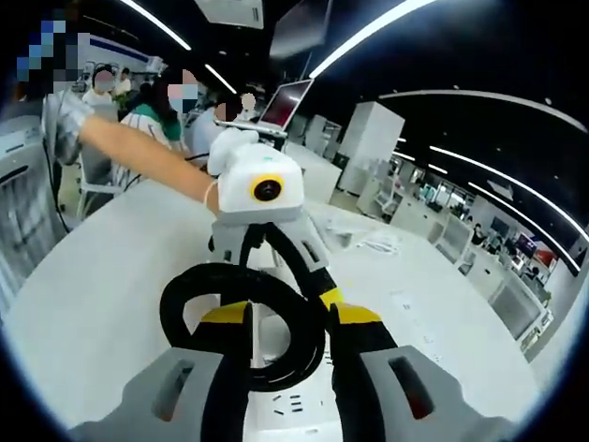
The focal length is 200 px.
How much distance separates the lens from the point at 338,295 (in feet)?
0.551

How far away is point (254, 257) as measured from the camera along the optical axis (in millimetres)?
317

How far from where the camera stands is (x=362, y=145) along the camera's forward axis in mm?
4108

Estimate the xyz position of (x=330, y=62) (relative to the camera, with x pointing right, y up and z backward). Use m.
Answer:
(0.666, 2.911, -2.722)

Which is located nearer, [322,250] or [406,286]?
[322,250]

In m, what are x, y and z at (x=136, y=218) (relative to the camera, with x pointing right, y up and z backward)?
(-0.271, 0.003, -0.260)

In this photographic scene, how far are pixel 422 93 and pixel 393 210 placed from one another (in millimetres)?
2256

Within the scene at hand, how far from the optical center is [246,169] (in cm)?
14.4

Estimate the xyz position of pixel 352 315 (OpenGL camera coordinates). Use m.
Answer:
(0.031, -0.049, -0.092)

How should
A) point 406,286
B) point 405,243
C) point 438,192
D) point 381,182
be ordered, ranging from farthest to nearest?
point 438,192
point 381,182
point 405,243
point 406,286

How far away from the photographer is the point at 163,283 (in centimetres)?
19.4

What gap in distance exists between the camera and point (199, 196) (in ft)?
0.786

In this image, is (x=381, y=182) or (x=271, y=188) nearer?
(x=271, y=188)

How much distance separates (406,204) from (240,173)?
115.04 inches

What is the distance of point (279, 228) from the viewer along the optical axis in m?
0.197

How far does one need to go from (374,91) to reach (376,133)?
1.025m

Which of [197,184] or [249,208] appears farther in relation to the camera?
[197,184]

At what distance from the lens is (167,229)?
0.911ft

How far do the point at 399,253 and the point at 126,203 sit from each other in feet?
2.325

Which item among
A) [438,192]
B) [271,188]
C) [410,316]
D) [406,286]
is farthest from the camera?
[438,192]

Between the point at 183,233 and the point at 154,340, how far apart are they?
19.3cm

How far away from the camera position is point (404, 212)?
2533mm

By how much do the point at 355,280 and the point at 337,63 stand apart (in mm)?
4229
